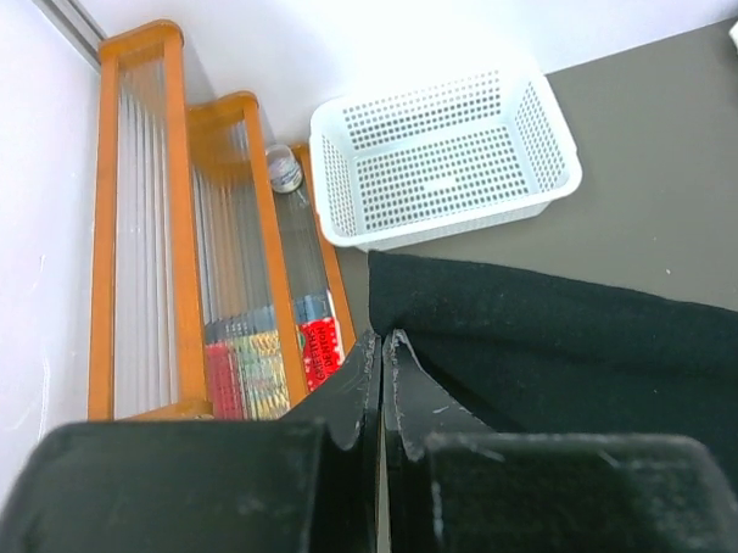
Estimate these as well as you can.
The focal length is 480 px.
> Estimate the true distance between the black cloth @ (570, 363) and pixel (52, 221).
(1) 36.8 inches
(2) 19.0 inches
(2) 19.0 inches
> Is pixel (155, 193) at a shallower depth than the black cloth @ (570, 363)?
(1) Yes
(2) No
(2) No
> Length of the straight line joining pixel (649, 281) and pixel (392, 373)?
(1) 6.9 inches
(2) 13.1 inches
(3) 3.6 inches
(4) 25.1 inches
(4) 25.1 inches
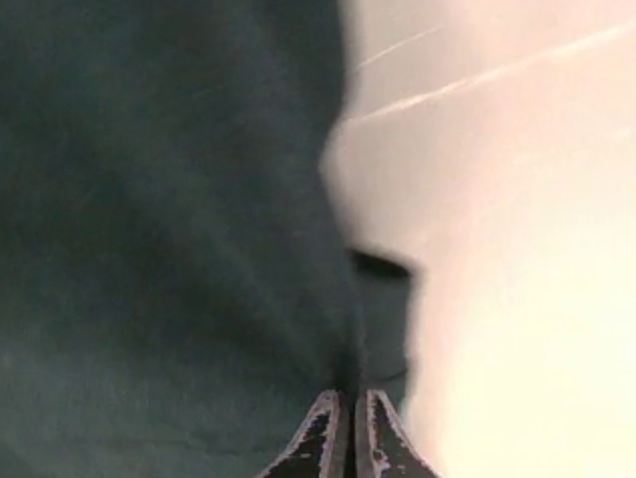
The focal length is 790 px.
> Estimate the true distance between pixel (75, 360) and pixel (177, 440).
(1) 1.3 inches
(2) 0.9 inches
(1) 1.3 inches
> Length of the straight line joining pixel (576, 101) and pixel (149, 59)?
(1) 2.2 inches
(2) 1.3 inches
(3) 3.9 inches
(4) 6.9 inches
(3) 3.9 inches
